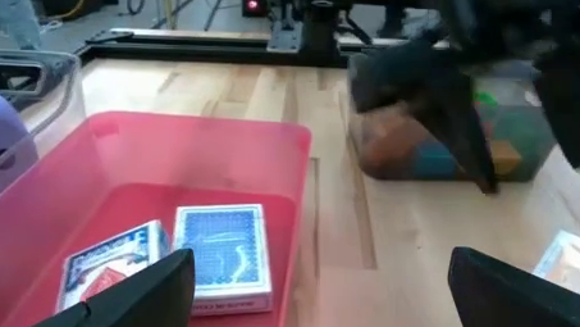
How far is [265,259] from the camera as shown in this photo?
27.5 centimetres

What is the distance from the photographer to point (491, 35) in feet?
0.800

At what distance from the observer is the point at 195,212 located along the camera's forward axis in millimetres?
314

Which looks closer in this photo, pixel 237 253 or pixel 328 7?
pixel 237 253

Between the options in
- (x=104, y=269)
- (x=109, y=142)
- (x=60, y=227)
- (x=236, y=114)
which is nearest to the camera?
(x=104, y=269)

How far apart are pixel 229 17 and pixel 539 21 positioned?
149.40 inches

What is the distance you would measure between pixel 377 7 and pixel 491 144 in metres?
0.770

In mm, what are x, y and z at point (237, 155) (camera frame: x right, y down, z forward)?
(-45, -6, 360)

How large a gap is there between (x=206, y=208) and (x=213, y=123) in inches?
2.88

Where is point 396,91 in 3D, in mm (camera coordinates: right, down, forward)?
(62, -42, 246)

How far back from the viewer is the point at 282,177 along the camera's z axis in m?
0.364

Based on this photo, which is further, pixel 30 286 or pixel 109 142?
pixel 109 142

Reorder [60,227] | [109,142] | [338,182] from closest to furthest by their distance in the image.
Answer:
[60,227]
[109,142]
[338,182]

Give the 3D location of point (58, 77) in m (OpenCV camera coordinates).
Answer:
(-0.200, -0.073, 0.360)

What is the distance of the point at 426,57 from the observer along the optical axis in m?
0.235

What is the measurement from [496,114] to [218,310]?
0.283 metres

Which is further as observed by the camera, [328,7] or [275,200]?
[328,7]

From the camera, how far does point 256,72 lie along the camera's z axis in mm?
638

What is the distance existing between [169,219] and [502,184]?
311mm

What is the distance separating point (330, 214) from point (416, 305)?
4.26 inches

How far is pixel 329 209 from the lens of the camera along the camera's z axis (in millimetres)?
357

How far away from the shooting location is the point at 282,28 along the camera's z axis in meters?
0.757

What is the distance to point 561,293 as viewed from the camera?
0.076 metres
